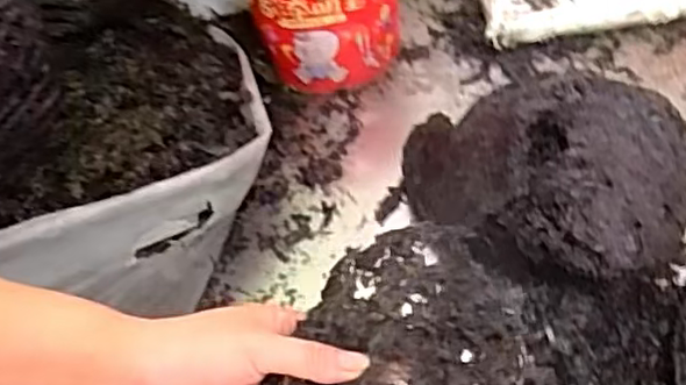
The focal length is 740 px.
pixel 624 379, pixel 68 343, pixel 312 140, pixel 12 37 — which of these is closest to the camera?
pixel 68 343

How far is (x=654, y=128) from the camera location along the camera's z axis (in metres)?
0.673

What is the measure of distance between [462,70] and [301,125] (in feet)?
0.637

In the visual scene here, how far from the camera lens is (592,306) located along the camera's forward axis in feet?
2.167

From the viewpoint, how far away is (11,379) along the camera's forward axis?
0.367 m

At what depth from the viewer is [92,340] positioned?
364 mm

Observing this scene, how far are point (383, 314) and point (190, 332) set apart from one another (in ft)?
0.341

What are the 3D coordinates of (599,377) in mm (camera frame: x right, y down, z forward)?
(213, 153, 616)

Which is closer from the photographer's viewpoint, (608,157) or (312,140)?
(608,157)

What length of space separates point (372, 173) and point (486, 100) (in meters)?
0.139

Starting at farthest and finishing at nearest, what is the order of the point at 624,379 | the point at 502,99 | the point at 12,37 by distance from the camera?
the point at 502,99 → the point at 624,379 → the point at 12,37

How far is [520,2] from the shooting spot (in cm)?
85.6

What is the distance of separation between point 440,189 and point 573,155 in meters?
0.126

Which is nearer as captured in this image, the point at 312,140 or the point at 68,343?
the point at 68,343

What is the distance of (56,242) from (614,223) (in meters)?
0.457

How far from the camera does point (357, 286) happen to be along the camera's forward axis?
41.8 centimetres

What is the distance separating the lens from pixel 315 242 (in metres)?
0.733

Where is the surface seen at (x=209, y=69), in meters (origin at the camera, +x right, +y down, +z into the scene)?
(-0.133, -0.125, 0.753)

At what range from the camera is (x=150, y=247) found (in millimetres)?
638

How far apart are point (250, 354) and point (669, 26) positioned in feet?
2.315

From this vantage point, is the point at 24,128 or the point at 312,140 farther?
the point at 312,140

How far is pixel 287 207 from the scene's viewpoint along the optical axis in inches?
29.90

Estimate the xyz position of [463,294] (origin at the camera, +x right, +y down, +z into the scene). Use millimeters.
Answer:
(68, 58, 421)
